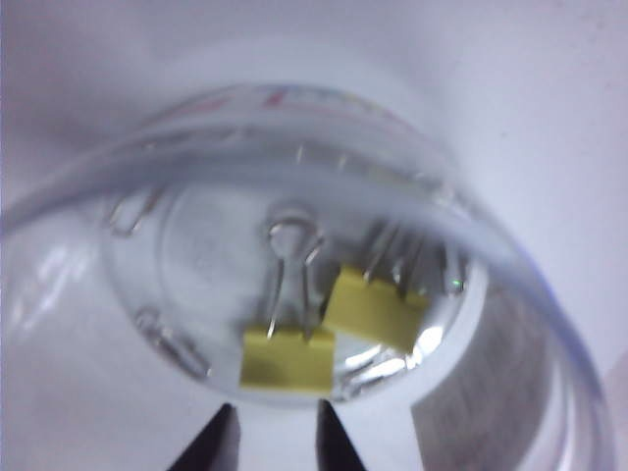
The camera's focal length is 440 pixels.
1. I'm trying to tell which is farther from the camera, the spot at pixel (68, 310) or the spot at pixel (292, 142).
The spot at pixel (68, 310), by depth.
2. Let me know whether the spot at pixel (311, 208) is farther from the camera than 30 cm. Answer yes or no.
no
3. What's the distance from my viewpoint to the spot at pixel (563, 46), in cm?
Looks like 9.8 cm.
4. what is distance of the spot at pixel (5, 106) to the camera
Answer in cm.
That's 10.5 cm.
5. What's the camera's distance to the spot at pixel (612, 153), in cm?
It's about 10.8 cm away.
